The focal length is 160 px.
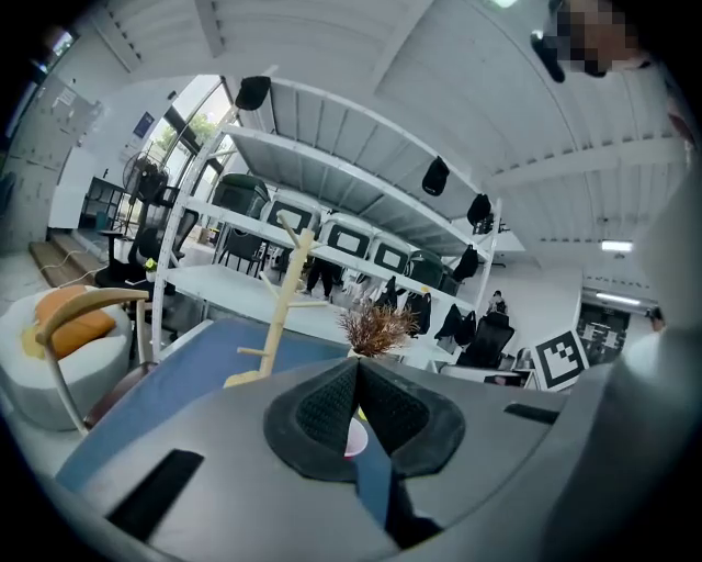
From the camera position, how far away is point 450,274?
1.18 metres

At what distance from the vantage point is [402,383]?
0.07 meters

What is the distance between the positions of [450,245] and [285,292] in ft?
4.39

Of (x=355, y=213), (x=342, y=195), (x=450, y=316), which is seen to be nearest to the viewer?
(x=450, y=316)

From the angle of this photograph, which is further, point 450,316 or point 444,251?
point 444,251

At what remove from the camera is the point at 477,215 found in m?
0.92

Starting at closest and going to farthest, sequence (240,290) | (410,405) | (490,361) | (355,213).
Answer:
1. (410,405)
2. (240,290)
3. (355,213)
4. (490,361)

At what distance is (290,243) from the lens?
68.4 centimetres

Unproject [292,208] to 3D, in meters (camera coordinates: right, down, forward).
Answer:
(-0.337, -0.377, 0.813)

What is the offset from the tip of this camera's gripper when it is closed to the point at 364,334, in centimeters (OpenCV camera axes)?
(1.8, 10.1, 33.0)

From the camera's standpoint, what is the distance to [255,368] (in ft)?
1.10

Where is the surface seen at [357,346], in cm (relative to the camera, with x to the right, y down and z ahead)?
(0.5, 19.7, 45.8)

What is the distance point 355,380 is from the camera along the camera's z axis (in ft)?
0.33

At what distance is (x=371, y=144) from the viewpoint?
966 mm

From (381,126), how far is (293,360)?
1.24 metres

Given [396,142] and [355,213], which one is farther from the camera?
[355,213]

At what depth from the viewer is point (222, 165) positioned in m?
3.95

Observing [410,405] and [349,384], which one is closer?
[410,405]

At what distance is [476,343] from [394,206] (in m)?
2.10

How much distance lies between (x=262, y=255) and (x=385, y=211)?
180.0 centimetres

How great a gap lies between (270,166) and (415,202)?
0.94 meters

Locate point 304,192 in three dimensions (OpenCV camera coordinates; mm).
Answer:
(-405, -682, 1197)

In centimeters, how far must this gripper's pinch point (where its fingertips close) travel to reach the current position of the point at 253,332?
52.9

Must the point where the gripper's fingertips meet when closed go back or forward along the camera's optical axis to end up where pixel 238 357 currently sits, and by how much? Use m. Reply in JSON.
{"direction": "forward", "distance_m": 0.234}

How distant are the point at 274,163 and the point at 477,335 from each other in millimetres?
2814

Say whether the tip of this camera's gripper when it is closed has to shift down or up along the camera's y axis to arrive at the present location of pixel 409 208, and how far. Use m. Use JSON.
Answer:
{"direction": "up", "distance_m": 0.462}

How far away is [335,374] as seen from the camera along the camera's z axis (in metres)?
0.08
